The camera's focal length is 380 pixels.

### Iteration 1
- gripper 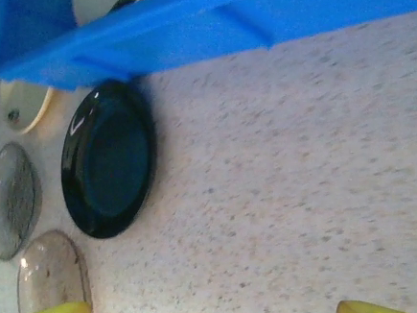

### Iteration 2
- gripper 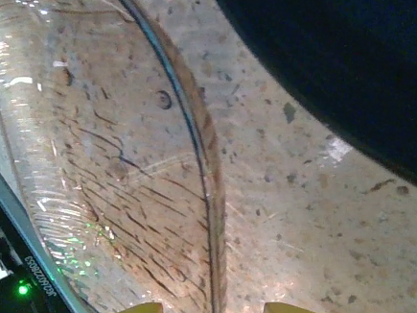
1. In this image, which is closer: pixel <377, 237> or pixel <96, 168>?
Pixel <377, 237>
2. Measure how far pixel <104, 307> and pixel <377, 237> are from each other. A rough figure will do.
7 inches
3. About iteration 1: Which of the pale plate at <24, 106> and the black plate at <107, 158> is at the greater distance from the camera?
The pale plate
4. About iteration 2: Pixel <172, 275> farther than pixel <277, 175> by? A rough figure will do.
2 inches
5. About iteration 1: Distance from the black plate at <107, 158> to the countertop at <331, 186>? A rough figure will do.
9 inches
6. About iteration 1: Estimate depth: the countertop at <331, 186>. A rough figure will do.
9 inches
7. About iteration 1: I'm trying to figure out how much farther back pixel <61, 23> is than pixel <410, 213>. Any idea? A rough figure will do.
8 inches
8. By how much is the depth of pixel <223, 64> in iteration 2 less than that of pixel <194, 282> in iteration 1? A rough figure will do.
8 inches
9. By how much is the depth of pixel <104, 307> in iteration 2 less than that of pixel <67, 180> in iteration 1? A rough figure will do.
7 inches
